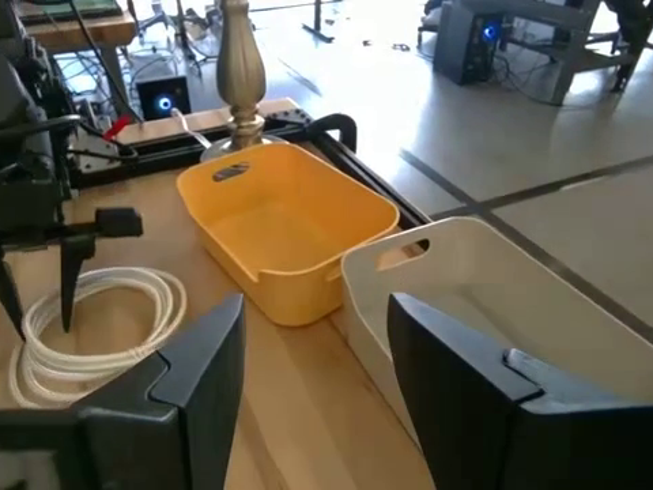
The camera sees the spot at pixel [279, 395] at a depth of 340 mm.
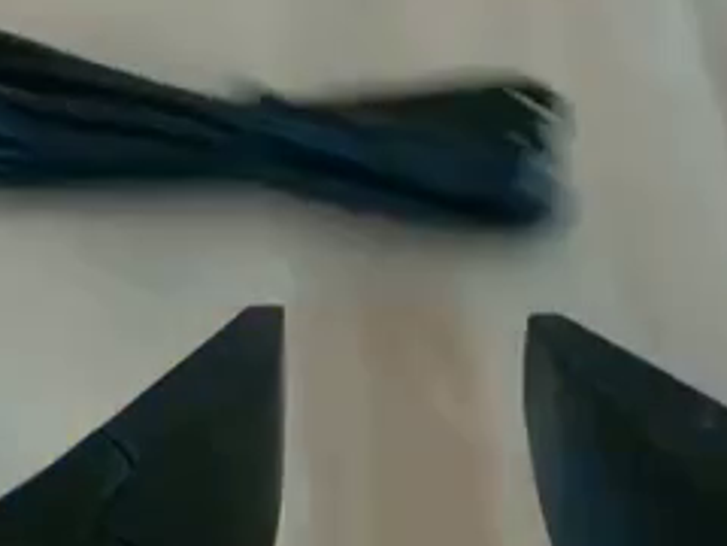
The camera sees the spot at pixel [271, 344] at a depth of 98 mm.
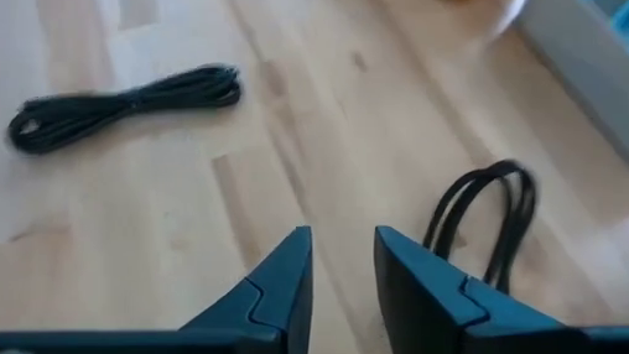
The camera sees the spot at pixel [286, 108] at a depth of 283 mm.
